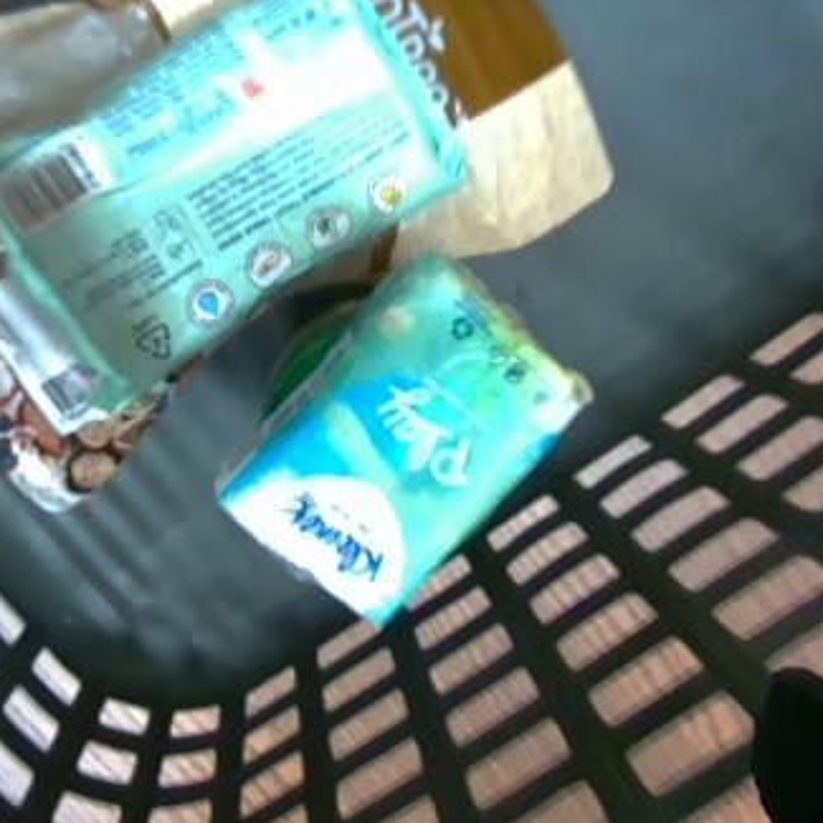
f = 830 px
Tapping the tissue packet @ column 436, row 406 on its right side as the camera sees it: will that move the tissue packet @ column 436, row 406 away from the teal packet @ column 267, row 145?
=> no
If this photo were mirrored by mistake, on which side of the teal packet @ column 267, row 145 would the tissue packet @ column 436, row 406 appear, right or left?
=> left
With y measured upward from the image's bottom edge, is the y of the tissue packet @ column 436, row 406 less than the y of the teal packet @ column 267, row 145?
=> yes
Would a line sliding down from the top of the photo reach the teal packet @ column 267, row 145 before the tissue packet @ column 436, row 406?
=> yes
